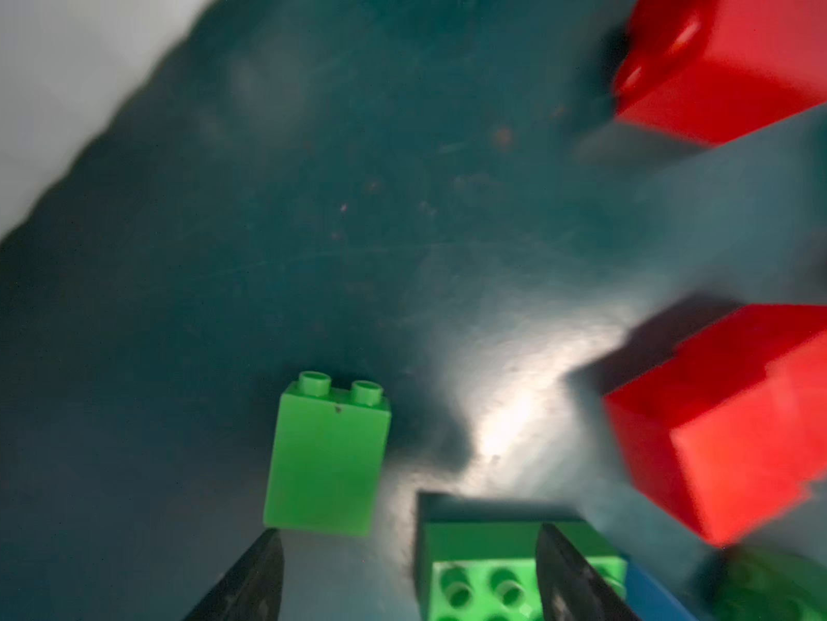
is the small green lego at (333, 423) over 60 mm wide No.
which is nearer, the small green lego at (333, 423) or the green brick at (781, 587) The small green lego.
